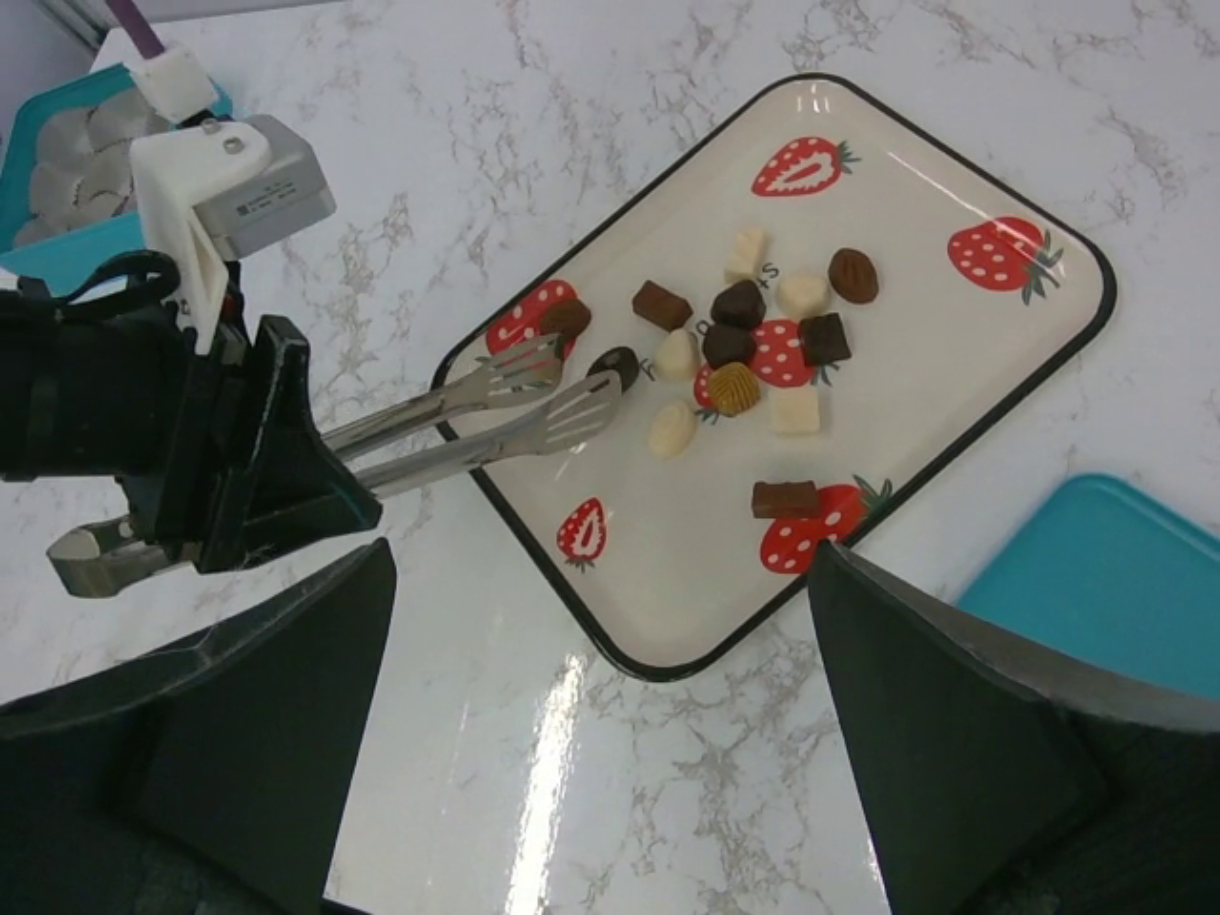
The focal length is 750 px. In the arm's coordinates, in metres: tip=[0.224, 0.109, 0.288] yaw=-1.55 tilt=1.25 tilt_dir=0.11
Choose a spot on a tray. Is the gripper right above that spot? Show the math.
Tray: pixel (671, 572)
Where the gripper would land: (745, 677)
Offset right in the picture ~ -0.037 m
Offset up in the picture ~ 0.059 m
Picture right, in the arm's axes = (cos(yaw), sin(yaw)) = (cos(-1.55), sin(-1.55)) = (0.021, -1.000)
Picture up, in the arm's axes = (-sin(yaw), cos(yaw)) = (1.000, 0.021)
Move = offset right * picture right + offset up * picture up = -0.037 * (0.021, -1.000) + 0.059 * (1.000, 0.021) = (0.058, 0.038) m
New position = tip + move = (0.224, 0.109) + (0.058, 0.038) = (0.282, 0.147) m
Length of the move = sqrt(0.058**2 + 0.038**2) = 0.069 m
Lined up (within 0.02 m)? 0.069 >= 0.02, so no
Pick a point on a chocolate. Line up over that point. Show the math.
Chocolate: pixel (654, 304)
Where the gripper would land: (745, 677)
Offset right in the picture ~ -0.038 m
Offset up in the picture ~ 0.227 m
Picture right, in the arm's axes = (cos(yaw), sin(yaw)) = (cos(-1.55), sin(-1.55)) = (0.021, -1.000)
Picture up, in the arm's axes = (-sin(yaw), cos(yaw)) = (1.000, 0.021)
Move = offset right * picture right + offset up * picture up = -0.038 * (0.021, -1.000) + 0.227 * (1.000, 0.021) = (0.226, 0.043) m
New position = tip + move = (0.224, 0.109) + (0.226, 0.043) = (0.450, 0.152) m
Length of the move = sqrt(0.226**2 + 0.043**2) = 0.230 m
Lined up before moving (within 0.02 m)? 0.230 >= 0.02, so no
